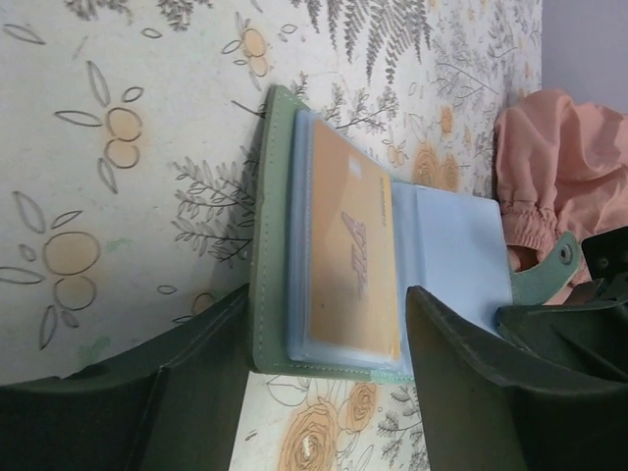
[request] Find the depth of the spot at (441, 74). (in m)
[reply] approx. 0.283 m
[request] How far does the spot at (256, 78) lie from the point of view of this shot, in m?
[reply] approx. 0.154 m
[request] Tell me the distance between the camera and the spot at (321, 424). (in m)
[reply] approx. 0.186 m
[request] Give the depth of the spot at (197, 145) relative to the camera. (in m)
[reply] approx. 0.134 m
